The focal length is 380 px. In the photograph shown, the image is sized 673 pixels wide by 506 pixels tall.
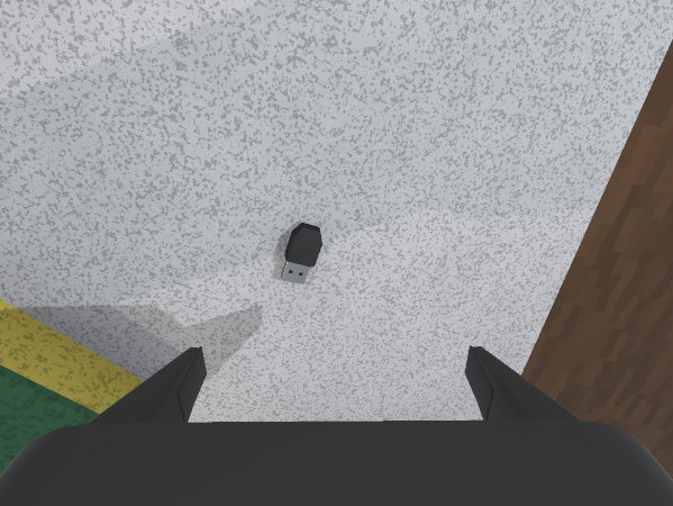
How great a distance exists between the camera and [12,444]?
174mm

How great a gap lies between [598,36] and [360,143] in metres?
0.116

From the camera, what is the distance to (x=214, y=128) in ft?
0.532

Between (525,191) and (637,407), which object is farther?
(637,407)

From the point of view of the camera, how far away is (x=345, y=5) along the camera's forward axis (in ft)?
0.491

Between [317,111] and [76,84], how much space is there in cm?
9.3

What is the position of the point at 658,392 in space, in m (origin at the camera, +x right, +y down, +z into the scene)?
(1.390, 0.603, 1.620)

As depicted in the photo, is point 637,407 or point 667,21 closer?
point 667,21

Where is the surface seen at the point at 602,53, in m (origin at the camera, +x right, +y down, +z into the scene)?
(0.122, -0.091, 0.173)

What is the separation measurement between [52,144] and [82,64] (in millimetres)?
35

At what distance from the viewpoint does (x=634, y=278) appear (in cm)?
129.1

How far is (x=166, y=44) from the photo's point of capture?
5.76 inches

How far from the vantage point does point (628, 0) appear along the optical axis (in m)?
0.165

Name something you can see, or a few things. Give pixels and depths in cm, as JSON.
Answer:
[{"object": "sponge", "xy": [36, 383], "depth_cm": 16.7}, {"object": "plug", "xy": [301, 252], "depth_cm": 18.3}]

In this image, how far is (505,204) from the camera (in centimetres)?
20.1

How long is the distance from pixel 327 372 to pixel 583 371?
63.83 inches

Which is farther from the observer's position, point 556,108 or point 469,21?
point 556,108

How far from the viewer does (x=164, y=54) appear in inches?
5.82
